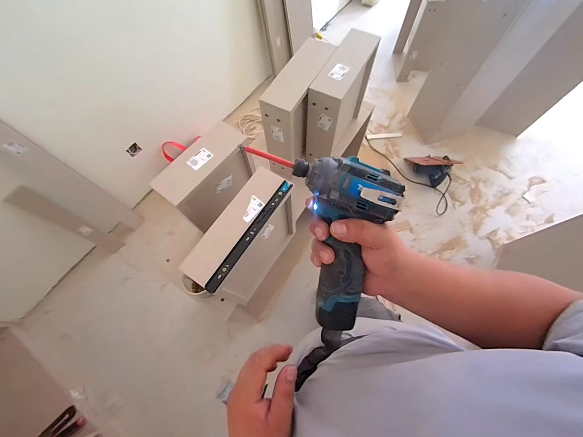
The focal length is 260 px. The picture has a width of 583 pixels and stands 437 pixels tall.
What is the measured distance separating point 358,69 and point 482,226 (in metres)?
1.393

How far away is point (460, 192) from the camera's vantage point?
5.387 feet

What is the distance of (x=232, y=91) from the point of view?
7.231 ft

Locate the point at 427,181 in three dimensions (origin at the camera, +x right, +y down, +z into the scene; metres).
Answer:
(0.874, -0.235, 1.643)

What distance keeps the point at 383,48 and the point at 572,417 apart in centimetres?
285.8

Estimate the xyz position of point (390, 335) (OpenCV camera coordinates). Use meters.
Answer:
(0.146, 0.172, 0.375)

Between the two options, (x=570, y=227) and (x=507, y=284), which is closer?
(x=507, y=284)

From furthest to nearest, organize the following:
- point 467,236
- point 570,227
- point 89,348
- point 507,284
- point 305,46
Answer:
point 467,236, point 89,348, point 570,227, point 305,46, point 507,284

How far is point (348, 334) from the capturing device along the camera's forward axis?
16.22 inches

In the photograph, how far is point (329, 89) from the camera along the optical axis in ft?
2.379

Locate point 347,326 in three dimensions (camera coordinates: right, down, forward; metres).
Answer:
(0.068, 0.133, 0.315)

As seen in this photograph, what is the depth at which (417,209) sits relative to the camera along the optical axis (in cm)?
165.6

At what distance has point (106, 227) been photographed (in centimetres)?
151.3

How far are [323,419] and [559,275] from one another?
5.793 ft

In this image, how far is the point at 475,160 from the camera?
1720 mm

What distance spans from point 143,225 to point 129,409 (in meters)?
1.011

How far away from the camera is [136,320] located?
1.477 meters

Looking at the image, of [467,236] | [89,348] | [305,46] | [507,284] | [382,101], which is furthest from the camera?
[382,101]

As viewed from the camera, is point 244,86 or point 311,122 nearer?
point 311,122

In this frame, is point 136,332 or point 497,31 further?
point 136,332

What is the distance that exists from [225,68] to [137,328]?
203.2 cm

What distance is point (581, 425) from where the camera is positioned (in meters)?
0.162

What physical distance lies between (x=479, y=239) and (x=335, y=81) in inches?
55.87
